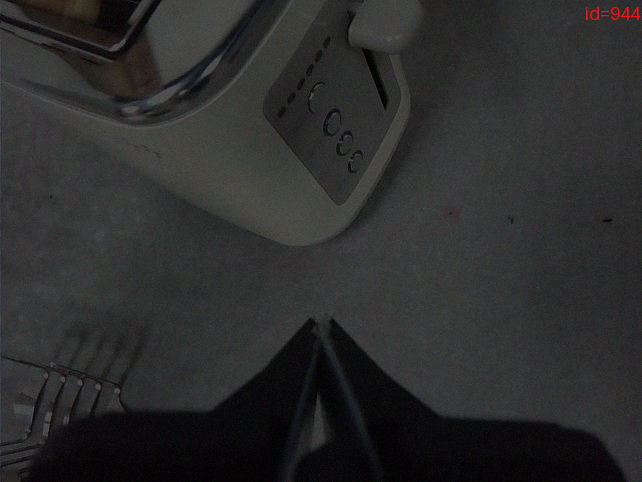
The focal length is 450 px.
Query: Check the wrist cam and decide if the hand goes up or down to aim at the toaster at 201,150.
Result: up
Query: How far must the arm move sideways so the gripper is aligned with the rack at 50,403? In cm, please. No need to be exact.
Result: left by 22 centimeters
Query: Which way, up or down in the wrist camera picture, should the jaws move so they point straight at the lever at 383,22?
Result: up
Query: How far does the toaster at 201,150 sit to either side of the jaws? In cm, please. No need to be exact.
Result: left by 5 centimeters
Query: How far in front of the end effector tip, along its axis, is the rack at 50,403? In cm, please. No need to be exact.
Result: 18 centimeters
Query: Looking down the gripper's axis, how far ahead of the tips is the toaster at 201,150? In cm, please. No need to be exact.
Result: 8 centimeters
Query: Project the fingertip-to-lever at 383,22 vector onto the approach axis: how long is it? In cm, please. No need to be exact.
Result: 10 centimeters
